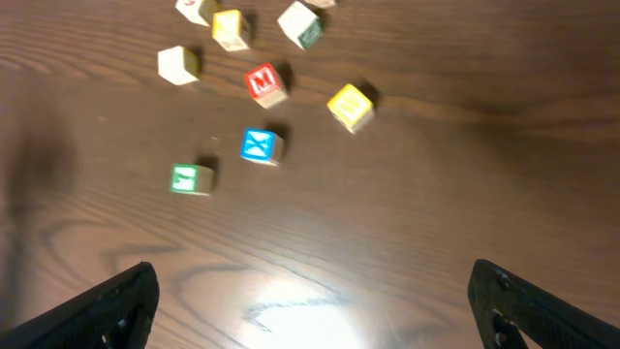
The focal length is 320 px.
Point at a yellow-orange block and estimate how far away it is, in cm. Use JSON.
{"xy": [350, 106], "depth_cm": 29.1}
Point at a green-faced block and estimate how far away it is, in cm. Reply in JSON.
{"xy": [192, 175], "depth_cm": 32.5}
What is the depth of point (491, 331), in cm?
8.4
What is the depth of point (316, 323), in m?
0.303
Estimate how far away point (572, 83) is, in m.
0.272
